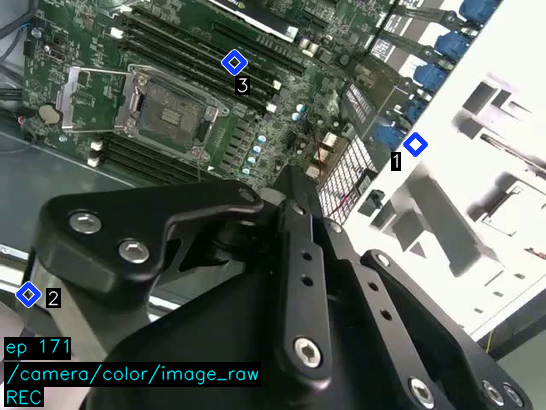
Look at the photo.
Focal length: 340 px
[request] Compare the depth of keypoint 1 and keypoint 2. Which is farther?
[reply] Keypoint 1.
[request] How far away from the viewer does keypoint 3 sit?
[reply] About 313mm.
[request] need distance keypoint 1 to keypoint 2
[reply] About 187mm.
